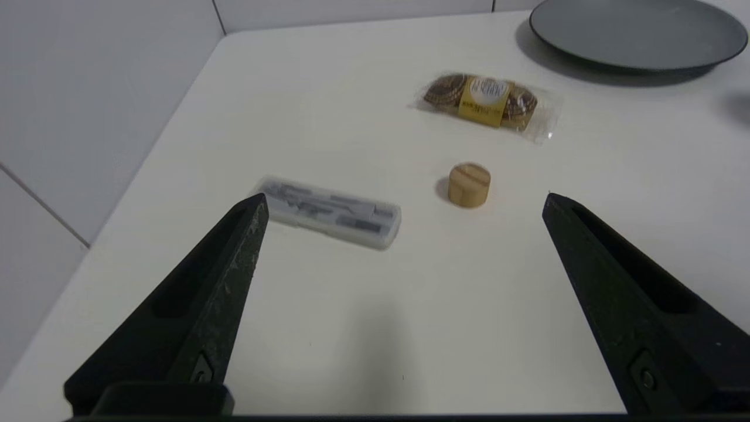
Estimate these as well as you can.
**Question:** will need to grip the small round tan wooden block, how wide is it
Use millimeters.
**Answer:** 30

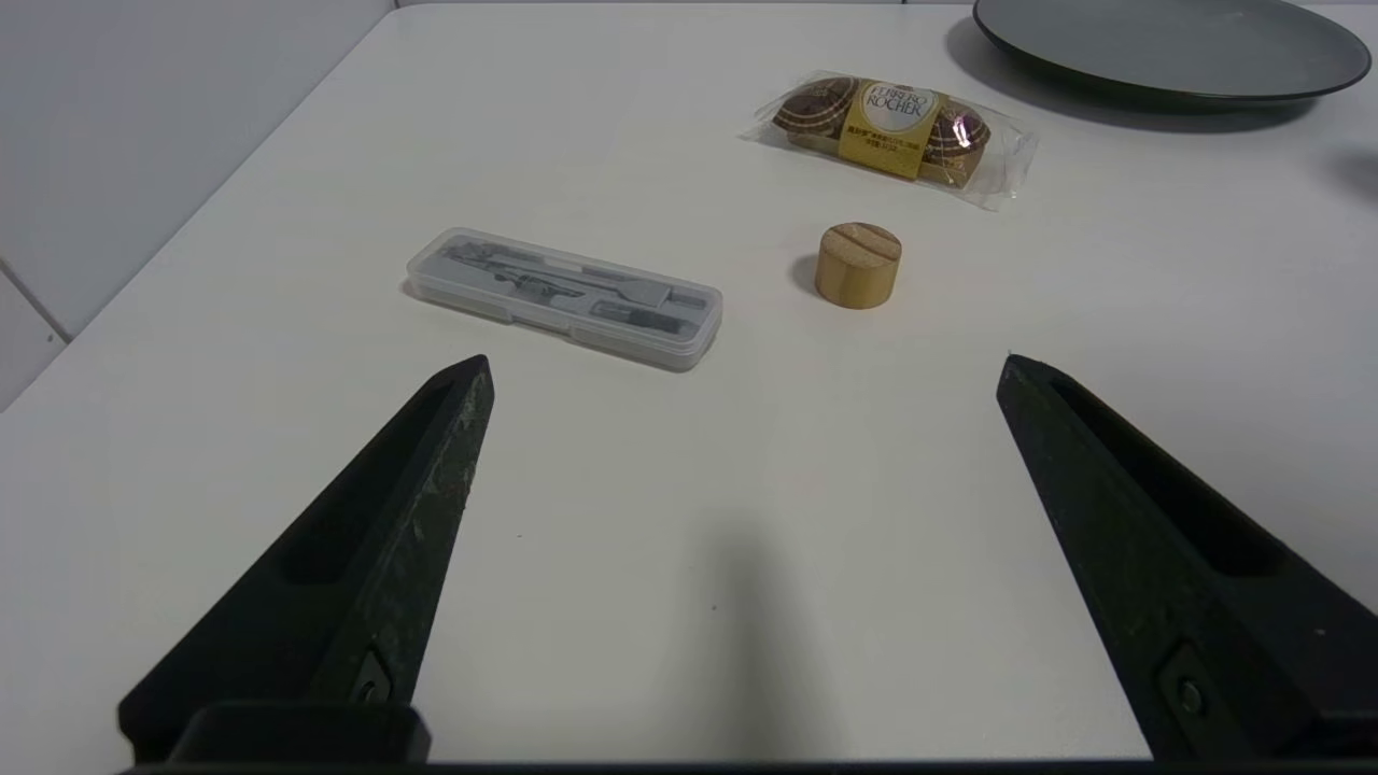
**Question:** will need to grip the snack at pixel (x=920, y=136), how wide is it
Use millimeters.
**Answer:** 42

